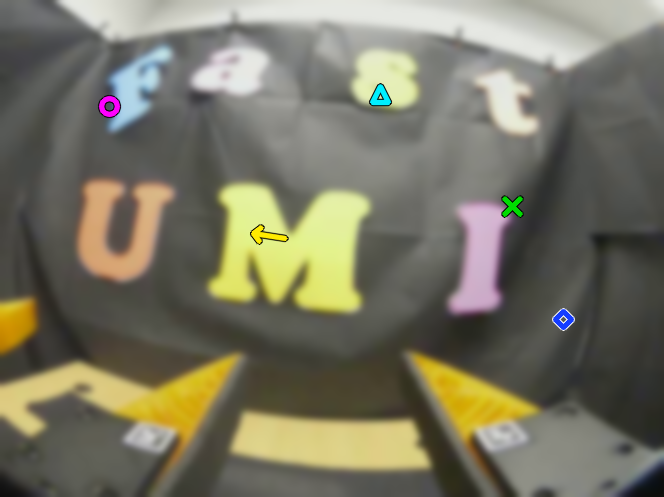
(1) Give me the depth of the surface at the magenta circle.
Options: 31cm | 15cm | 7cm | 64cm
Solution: 64cm
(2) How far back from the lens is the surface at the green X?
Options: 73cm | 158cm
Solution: 73cm
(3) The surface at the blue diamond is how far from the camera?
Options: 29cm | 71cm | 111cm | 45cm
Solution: 71cm
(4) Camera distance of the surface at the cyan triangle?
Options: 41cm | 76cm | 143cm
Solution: 76cm
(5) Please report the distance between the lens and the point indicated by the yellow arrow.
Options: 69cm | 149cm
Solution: 69cm
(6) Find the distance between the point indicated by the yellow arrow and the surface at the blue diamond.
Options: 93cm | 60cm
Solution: 93cm
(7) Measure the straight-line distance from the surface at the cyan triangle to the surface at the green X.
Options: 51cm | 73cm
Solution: 51cm
